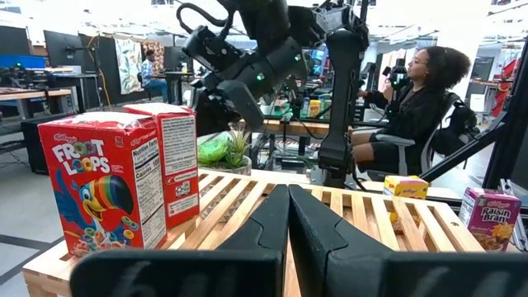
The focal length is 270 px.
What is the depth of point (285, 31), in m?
0.318
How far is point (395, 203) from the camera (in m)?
0.368
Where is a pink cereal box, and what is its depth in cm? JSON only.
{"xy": [490, 207], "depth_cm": 51.1}
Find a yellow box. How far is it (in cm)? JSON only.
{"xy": [407, 186], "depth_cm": 52.7}
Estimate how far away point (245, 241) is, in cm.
6.1
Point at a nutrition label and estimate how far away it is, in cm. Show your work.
Pixel: (178, 127)
Opposite edges: (178, 117), (181, 171)
Size in the image = sqrt((181 - 178)^2 + (171 - 117)^2) = 54 px
Real size ≈ 5.5 cm
Depth = focal length * real size / size in the image = 270 * 5.5 / 54 = 27.5 cm
